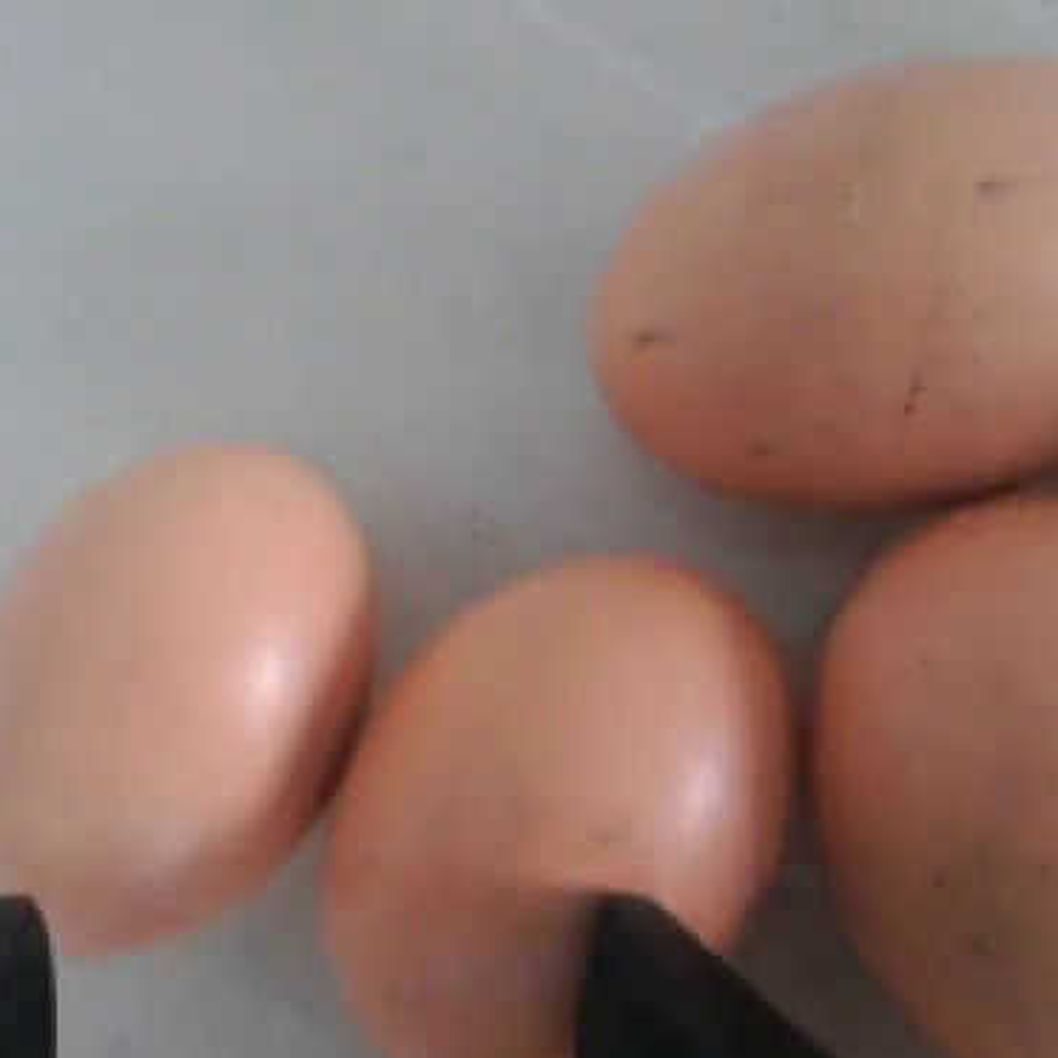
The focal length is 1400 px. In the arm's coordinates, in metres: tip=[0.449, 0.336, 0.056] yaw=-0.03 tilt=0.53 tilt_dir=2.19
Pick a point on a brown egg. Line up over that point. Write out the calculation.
Brown egg: pixel (934, 277)
Going straight down, the gripper lands at: (354, 978)
Error right in the picture: about 0.049 m
Error up in the picture: about 0.062 m
Picture right, in the arm's axes = (cos(yaw), sin(yaw)) = (cos(-0.03), sin(-0.03)) = (1.000, -0.030)
Picture up, in the arm's axes = (-sin(yaw), cos(yaw)) = (0.030, 1.000)
Move = error right * picture right + error up * picture up = 0.049 * (1.000, -0.030) + 0.062 * (0.030, 1.000) = (0.051, 0.061) m
Target = tip + move = (0.449, 0.336) + (0.051, 0.061) = (0.500, 0.397) m
Length of the move = sqrt(0.051^2 + 0.061^2) = 0.080 m
Lined up before moving (within 0.02 m)? 0.080 >= 0.02, so no
